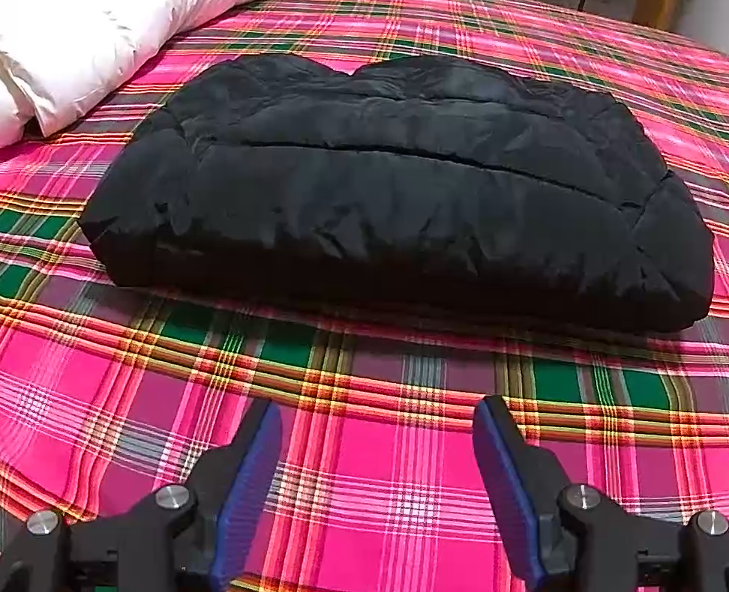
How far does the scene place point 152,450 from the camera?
10.13 inches

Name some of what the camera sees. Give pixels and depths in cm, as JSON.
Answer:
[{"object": "pink plaid sheet", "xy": [382, 484], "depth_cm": 25.4}, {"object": "black quilted padded coat", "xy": [404, 192], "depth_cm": 27.6}, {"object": "folded white duvet", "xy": [82, 19], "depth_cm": 46.3}]

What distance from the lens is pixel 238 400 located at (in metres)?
0.285

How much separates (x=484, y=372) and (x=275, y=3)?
0.917 meters

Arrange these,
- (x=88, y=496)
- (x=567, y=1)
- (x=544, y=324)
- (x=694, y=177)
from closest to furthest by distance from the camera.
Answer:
(x=88, y=496), (x=544, y=324), (x=694, y=177), (x=567, y=1)

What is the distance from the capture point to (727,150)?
560mm

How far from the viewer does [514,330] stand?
1.075ft

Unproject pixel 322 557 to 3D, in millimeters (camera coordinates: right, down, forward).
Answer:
(-24, 144, 225)

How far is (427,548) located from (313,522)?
0.066 m

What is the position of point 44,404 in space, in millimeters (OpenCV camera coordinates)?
(-229, 78, 266)

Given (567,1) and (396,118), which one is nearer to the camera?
(396,118)

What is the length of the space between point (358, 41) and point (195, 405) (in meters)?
0.651

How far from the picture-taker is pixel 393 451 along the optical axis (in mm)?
268

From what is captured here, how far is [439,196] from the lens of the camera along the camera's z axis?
10.83 inches

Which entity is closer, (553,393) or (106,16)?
(553,393)

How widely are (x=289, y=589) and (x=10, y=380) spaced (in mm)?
256

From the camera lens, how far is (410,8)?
847 mm

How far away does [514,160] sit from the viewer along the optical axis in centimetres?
28.5
